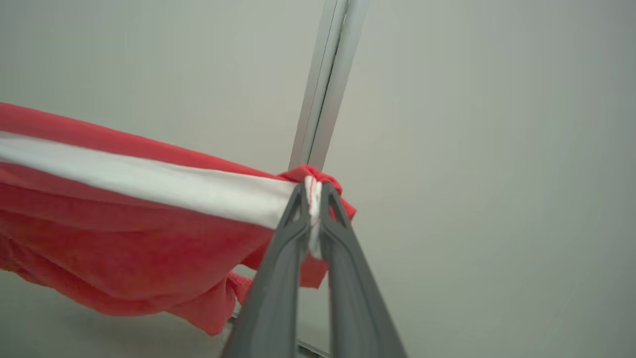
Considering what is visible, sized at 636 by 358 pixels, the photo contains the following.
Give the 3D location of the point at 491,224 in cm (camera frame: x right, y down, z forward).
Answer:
(32.7, 9.1, 45.0)

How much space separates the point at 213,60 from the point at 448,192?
50.8cm

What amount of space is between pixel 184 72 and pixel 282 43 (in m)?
0.210

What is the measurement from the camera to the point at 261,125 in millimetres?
484

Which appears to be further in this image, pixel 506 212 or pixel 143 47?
pixel 143 47

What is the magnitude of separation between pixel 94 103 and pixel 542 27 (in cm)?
87.7

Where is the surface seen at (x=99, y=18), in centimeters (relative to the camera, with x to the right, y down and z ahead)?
(-45.1, -32.8, 48.2)

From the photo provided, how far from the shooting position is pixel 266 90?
18.20 inches

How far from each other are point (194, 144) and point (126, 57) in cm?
22.6

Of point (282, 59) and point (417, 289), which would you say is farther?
point (417, 289)

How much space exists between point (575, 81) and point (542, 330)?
494mm

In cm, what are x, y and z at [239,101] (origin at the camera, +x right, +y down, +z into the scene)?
(-15.1, -14.8, 47.8)

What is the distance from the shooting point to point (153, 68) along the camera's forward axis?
491mm

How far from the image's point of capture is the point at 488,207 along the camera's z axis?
1.451 ft

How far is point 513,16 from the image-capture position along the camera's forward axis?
0.357 meters

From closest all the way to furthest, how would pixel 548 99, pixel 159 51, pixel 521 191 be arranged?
1. pixel 548 99
2. pixel 521 191
3. pixel 159 51

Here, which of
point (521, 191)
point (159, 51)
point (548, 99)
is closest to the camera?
point (548, 99)

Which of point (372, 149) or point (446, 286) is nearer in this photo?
point (372, 149)

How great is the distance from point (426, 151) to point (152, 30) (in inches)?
22.61

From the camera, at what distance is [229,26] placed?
17.40 inches

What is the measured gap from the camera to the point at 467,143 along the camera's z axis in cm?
42.0

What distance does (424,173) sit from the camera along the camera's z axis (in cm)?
45.0

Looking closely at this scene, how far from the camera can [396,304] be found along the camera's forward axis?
545mm
